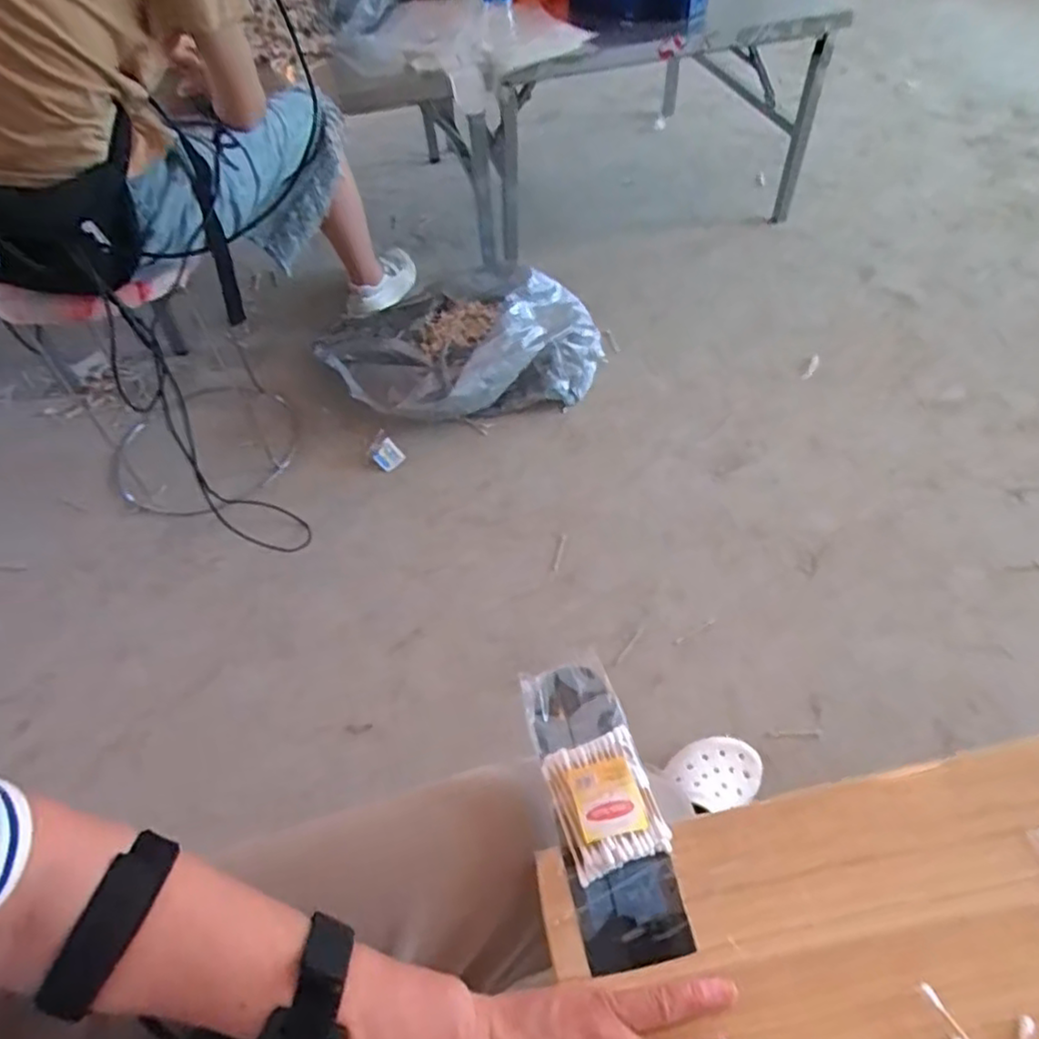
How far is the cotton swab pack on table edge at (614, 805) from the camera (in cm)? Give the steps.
Opposite edges: (580, 744), (628, 862)
Actual size ~ 7.9 cm
Apparent size = sqrt((628 - 580)**2 + (862 - 744)**2) = 127 px
Focal length ~ 680 px
Distance from the camera = focal length * actual size / apparent size = 680 * 7.9 / 127 = 42.3 cm
